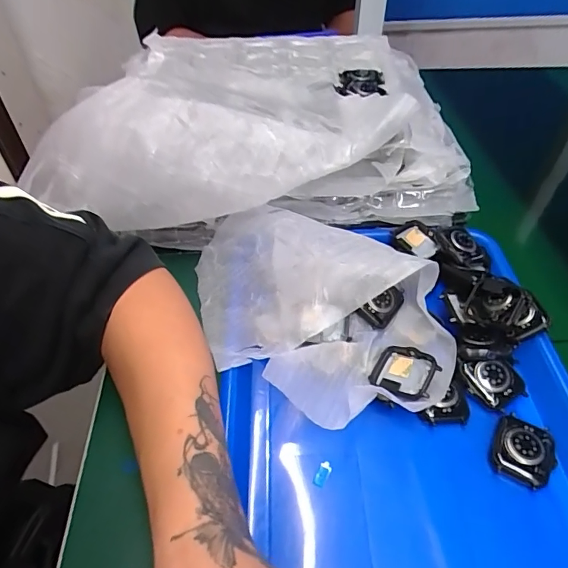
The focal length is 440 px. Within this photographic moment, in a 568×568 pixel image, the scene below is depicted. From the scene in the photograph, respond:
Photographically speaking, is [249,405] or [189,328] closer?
[189,328]

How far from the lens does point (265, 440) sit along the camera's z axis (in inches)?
12.51

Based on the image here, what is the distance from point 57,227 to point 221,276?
0.466 ft

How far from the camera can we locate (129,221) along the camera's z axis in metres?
0.388

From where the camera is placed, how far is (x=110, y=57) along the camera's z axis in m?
1.145

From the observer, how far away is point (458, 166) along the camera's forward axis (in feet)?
1.319

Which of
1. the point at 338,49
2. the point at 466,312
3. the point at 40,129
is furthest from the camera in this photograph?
the point at 40,129

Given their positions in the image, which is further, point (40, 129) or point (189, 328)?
point (40, 129)

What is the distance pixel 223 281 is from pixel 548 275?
947 mm

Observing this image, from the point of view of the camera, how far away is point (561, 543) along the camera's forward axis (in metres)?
0.266

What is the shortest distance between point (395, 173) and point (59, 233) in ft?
0.933

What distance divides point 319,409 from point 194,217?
0.635 feet

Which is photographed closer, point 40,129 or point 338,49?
point 338,49

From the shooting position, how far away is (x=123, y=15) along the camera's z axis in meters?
1.066

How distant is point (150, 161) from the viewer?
381mm

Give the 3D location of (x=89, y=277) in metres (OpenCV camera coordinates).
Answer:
(-0.127, -0.004, 0.289)

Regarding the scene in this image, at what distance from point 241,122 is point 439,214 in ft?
0.667

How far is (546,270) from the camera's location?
103.9 cm

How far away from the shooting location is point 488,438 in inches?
12.19

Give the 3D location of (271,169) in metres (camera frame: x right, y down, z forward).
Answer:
(-0.011, -0.095, 0.365)

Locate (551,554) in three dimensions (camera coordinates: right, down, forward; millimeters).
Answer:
(160, 161, 263)

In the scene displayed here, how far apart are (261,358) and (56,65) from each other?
1306mm

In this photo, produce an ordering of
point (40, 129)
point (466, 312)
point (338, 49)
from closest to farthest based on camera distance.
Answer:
point (466, 312)
point (338, 49)
point (40, 129)
